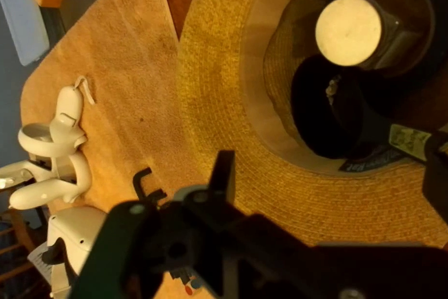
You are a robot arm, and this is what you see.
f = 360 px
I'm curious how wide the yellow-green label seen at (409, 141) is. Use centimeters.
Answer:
1.5cm
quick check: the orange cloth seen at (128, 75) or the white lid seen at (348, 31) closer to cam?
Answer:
the white lid
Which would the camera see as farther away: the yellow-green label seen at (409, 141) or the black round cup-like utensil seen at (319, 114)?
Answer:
the black round cup-like utensil
